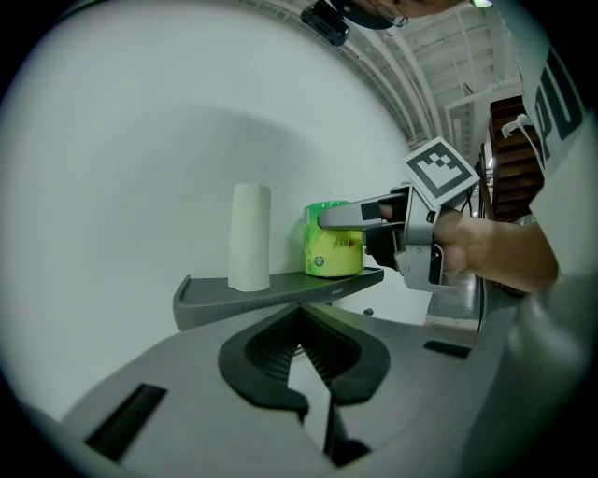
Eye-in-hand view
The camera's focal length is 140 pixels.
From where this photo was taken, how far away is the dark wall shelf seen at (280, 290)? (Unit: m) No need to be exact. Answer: 0.13 meters
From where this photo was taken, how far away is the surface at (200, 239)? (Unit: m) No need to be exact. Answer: 0.16 meters
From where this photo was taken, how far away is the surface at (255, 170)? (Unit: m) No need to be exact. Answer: 0.21 meters
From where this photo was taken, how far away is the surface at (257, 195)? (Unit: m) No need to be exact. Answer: 0.14 meters
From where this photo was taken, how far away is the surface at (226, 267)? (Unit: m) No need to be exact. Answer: 0.18 meters
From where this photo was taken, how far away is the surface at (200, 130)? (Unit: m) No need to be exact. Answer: 0.16 meters
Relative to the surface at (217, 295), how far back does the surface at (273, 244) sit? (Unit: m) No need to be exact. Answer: 0.10 meters
